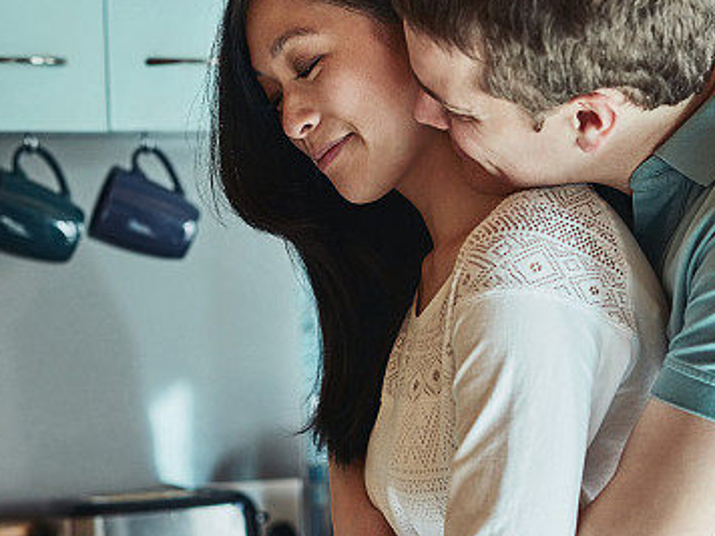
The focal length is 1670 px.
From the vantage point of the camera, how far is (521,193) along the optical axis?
1.13 m

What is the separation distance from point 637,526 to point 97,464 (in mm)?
1548

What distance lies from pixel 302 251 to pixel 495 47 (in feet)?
1.51

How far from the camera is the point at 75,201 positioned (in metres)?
2.43

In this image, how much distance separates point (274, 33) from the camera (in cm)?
128

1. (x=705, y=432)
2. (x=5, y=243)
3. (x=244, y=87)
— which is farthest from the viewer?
(x=5, y=243)

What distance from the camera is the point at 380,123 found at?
124 centimetres

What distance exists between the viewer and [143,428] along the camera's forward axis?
2.47 metres

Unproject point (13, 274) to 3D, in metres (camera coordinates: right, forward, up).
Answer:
(-0.49, 2.41, -0.01)

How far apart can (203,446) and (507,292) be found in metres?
1.53

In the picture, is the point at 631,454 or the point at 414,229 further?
the point at 414,229

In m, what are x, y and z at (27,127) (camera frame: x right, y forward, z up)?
(-0.41, 2.08, 0.17)

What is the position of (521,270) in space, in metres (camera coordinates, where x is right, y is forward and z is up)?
(0.10, 1.04, 0.00)

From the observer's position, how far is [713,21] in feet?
3.50

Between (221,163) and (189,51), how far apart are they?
2.35 feet

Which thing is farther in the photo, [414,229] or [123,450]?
[123,450]

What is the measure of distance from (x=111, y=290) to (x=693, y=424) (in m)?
1.58

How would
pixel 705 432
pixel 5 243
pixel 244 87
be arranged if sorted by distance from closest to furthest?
pixel 705 432 < pixel 244 87 < pixel 5 243

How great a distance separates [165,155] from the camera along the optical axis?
245 cm

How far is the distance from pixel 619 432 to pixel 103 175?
147cm

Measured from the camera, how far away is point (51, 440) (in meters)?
2.42

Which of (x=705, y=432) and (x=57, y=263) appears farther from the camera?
(x=57, y=263)

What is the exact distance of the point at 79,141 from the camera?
2.44m
